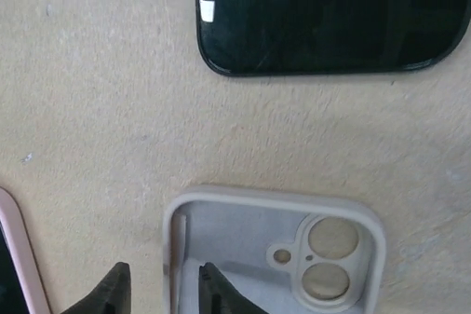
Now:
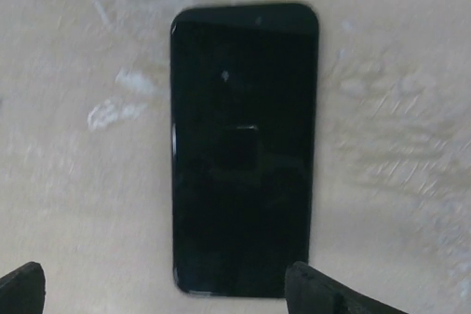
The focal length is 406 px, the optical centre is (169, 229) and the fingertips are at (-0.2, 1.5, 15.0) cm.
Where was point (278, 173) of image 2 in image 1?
out of view
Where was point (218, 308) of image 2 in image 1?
[281, 102]
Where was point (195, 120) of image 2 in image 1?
out of view
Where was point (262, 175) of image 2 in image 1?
out of view
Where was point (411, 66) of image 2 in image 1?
out of view
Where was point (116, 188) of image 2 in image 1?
out of view
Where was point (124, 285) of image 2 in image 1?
[123, 69]
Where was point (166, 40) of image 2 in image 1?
out of view
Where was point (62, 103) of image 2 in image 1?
out of view
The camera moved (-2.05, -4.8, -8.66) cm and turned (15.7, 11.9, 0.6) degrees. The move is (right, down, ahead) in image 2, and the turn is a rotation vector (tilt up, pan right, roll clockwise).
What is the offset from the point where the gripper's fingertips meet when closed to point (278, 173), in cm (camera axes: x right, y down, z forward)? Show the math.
Match in image 1: out of view, so can't triangulate
Estimated depth ≈ 20.6 cm
Right of the camera = (x - centre x) · depth / focal length = (278 - 169) · 20.6 / 406 = 5.5 cm
Down from the camera = (y - centre y) · depth / focal length = (173 - 229) · 20.6 / 406 = -2.8 cm
From the fingertips = (right, down, depth) - fingertips = (5.5, -2.8, 20.6) - (-0.2, 1.5, 15.0) = (5.7, -4.3, 5.6) cm
If I closed now, would that point be between the fingertips? no
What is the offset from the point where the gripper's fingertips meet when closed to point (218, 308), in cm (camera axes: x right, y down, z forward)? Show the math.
Match in image 1: (281, 102)
Lens distortion: small
With the camera's turn undone = (281, 102) rotated by (-15.7, -11.9, -0.6) degrees = (190, 219)
Disparity in y = 219 - 308 = -89 px
Pixels from centre = 219 - 229 = -10 px
Depth = (focal length · move down - pixels from centre · move ahead) / disparity = (406 · (-4.8) - (-10) · (-8.66)) / (-89) = (-1948.8 - 86.6) / (-89) = -2035.4 / (-89) = 22.9 cm
Right of the camera = (x - centre x) · depth / focal length = (218 - 169) · 22.9 / 406 = 2.8 cm
Down from the camera = (y - centre y) · depth / focal length = (308 - 229) · 22.9 / 406 = 4.5 cm
From the fingertips = (right, down, depth) - fingertips = (2.8, 4.5, 22.9) - (-0.2, 1.5, 15.0) = (3.0, 3.0, 7.9) cm
If I closed now, would that point be between the fingertips? no
